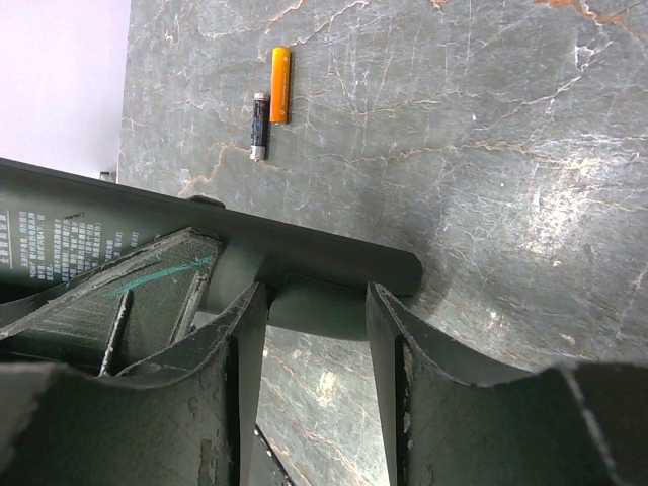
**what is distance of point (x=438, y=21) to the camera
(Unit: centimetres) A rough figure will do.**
16 centimetres

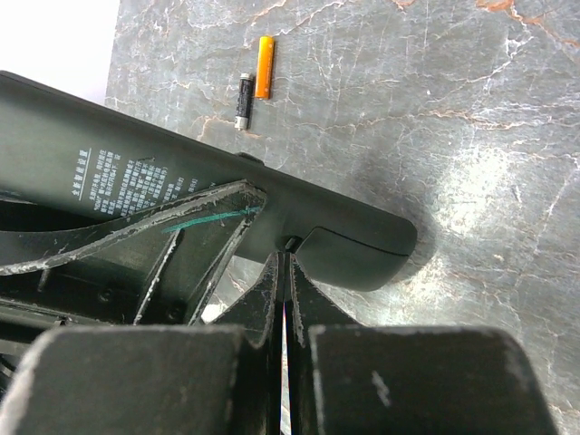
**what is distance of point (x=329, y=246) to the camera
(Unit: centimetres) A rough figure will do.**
16 centimetres

